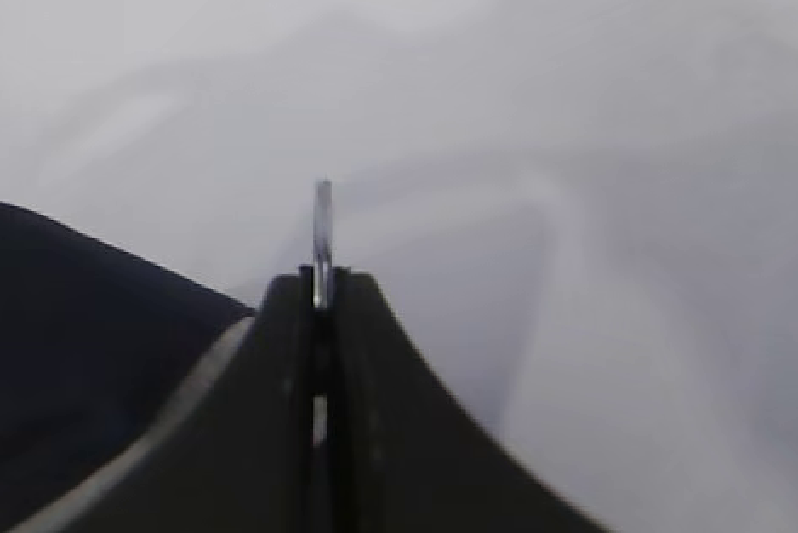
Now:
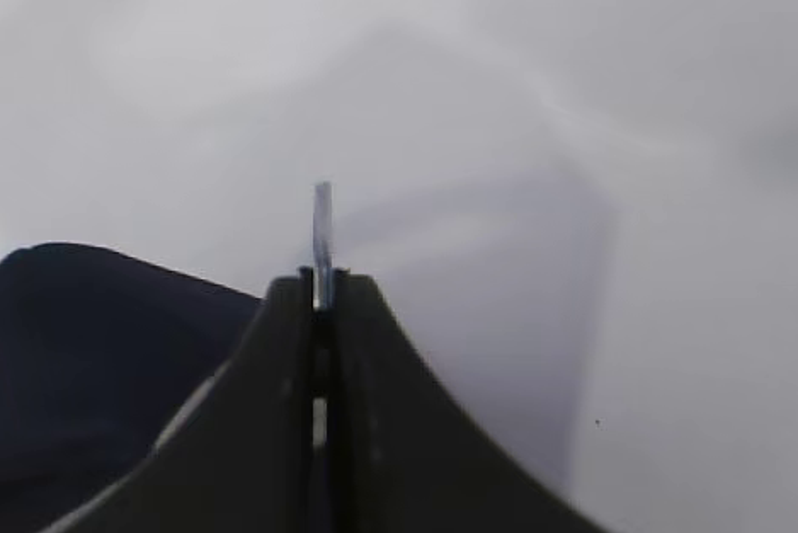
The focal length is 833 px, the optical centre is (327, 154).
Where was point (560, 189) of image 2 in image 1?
[418, 210]
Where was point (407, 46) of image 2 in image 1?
[280, 70]
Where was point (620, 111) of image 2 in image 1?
[474, 138]
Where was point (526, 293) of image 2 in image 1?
hidden
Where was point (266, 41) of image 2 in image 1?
[141, 59]
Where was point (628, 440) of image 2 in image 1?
hidden
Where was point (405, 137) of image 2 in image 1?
[275, 157]
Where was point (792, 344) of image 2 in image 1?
[619, 355]
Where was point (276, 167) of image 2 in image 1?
[145, 184]
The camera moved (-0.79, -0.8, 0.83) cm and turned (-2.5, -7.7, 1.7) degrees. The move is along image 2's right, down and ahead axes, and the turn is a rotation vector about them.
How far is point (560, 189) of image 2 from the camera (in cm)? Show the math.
Match in image 1: (418, 210)
Lens distortion: small
Without the rotation = (418, 210) rotated by (2.5, 7.7, -1.7) degrees = (535, 170)
Parallax in x = 535 - 560 = -25 px
Pixels from centre = 535 - 327 = 208 px
Depth = (focal length * move right - pixels from centre * move ahead) / parallax = (833 * (-0.79) - 208 * 0.83) / (-25) = (-658.07 - 172.64) / (-25) = -830.71 / (-25) = 33.2 cm
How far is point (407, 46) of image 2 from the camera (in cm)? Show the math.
Match in image 1: (280, 70)
Lens distortion: small
Without the rotation = (280, 70) rotated by (2.5, 7.7, -1.7) degrees = (389, 33)
Parallax in x = 389 - 407 = -18 px
Pixels from centre = 389 - 327 = 62 px
Depth = (focal length * move right - pixels from centre * move ahead) / parallax = (833 * (-0.79) - 62 * 0.83) / (-18) = (-658.07 - 51.46) / (-18) = -709.53 / (-18) = 39.4 cm
